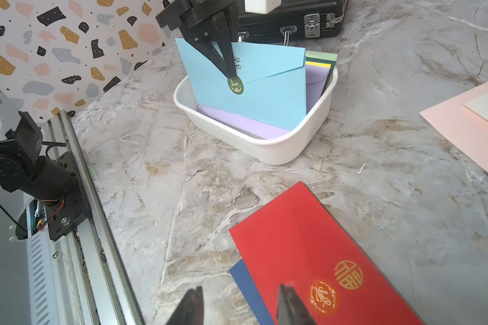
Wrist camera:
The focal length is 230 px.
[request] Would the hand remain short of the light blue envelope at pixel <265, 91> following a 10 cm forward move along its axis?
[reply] Yes
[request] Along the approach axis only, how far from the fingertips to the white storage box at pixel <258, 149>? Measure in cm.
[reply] About 21.2 cm
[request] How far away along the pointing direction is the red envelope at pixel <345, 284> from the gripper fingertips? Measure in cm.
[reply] About 9.4 cm
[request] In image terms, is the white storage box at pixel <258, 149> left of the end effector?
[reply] No
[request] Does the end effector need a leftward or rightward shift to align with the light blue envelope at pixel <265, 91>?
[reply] Right
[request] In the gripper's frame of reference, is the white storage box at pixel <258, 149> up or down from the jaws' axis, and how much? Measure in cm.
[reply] Down by 2.9 cm
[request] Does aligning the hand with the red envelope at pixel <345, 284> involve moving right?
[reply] Yes
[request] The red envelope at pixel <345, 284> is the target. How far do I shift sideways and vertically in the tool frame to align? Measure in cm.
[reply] Right by 10.1 cm / down by 11.1 cm
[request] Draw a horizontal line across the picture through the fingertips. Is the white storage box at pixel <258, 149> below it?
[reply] No
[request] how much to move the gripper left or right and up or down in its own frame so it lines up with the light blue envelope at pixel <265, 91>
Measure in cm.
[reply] Right by 3.1 cm / up by 3.0 cm
